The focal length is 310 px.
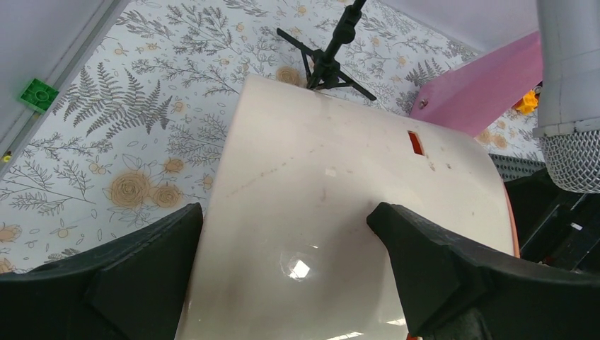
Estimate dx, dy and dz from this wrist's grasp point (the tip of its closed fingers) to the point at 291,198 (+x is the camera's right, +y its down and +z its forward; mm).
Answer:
(-2, -7, -14)

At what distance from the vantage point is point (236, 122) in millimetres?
144

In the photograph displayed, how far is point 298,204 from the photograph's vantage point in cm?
13.5

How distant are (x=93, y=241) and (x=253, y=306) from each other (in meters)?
0.292

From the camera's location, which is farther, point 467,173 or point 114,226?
point 114,226

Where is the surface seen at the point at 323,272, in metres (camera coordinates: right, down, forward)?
(0.010, 0.043, 0.132)

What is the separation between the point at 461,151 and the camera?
199mm

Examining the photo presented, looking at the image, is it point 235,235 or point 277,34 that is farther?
point 277,34

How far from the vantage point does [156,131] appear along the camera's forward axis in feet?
1.246

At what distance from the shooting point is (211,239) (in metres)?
0.121

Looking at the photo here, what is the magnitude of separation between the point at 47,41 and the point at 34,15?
3.6 cm

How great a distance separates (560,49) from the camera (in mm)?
141

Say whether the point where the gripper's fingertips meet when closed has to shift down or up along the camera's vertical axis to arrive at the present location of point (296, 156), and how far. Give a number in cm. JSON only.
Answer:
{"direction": "up", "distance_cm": 2.6}

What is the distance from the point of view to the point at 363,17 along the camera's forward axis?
0.541m

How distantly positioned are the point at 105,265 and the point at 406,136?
16.6 cm

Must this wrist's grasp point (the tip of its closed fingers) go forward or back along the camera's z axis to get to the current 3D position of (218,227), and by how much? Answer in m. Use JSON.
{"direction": "back", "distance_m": 0.026}

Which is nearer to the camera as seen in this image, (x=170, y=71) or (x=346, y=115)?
(x=346, y=115)

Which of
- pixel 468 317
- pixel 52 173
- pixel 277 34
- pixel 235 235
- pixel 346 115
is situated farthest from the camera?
pixel 277 34

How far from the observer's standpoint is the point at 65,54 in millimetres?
410

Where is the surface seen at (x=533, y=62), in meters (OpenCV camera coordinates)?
(0.269, -0.128, 0.348)

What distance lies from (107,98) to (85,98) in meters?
0.024

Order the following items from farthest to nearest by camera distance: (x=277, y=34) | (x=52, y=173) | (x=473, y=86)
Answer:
(x=277, y=34) → (x=473, y=86) → (x=52, y=173)

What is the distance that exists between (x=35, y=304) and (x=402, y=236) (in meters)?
0.112

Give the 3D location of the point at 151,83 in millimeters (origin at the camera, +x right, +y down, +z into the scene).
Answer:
(-196, -117, 396)

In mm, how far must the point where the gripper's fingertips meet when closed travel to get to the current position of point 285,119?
47

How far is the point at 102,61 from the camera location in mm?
386

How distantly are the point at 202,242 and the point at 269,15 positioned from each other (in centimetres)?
45.8
